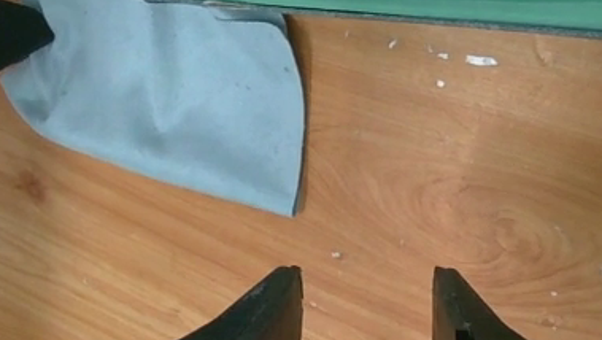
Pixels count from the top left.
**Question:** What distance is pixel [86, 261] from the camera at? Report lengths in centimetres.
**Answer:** 28.9 cm

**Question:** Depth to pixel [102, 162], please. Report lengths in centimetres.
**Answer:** 27.0 cm

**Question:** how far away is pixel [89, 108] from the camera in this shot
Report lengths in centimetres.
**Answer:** 26.5 cm

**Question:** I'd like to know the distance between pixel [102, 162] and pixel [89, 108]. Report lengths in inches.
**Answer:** 0.8 in

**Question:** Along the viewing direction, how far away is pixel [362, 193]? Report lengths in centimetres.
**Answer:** 21.1 cm

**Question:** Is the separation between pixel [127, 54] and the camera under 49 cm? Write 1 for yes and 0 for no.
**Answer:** 1

